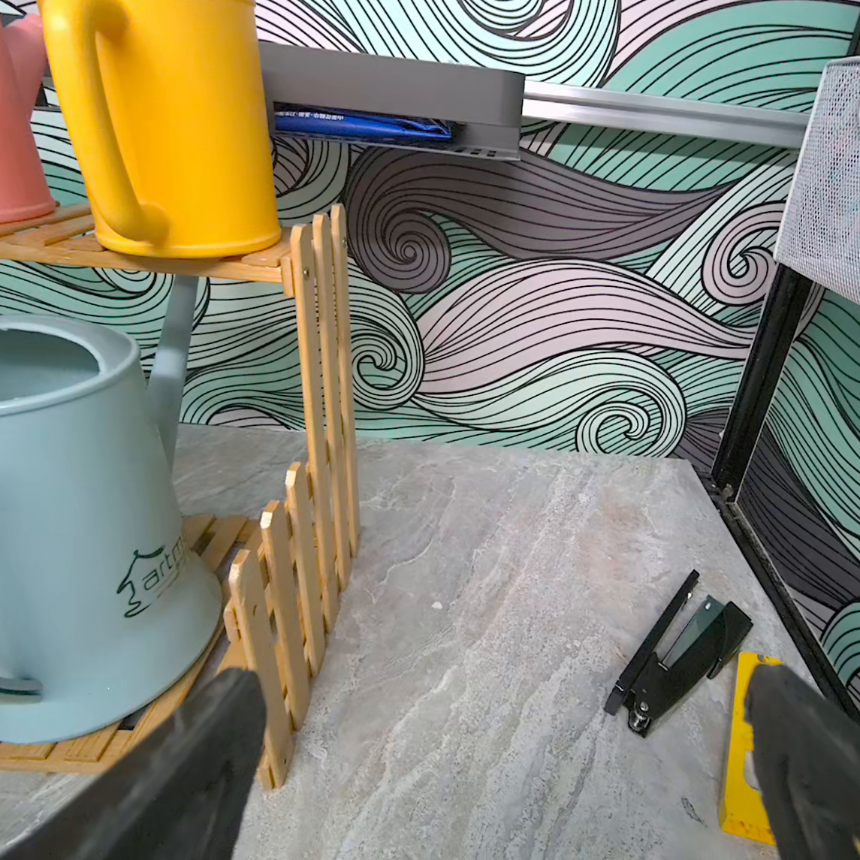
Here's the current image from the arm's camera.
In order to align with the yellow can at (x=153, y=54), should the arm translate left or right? left
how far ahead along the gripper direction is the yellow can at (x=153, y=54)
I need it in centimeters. 20.4 cm
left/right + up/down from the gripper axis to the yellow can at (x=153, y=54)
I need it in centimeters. 15.5 cm left; 11.7 cm up
